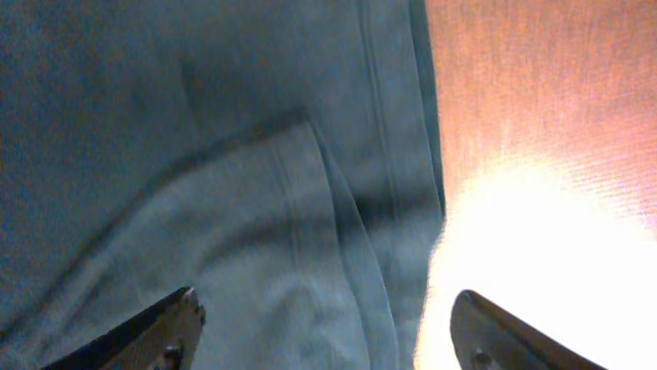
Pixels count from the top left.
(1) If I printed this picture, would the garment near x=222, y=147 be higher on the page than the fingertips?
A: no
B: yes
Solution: B
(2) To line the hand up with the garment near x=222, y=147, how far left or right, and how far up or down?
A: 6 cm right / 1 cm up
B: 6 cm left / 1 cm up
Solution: B
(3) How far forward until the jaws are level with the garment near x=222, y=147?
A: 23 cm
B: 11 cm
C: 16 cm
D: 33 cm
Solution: B
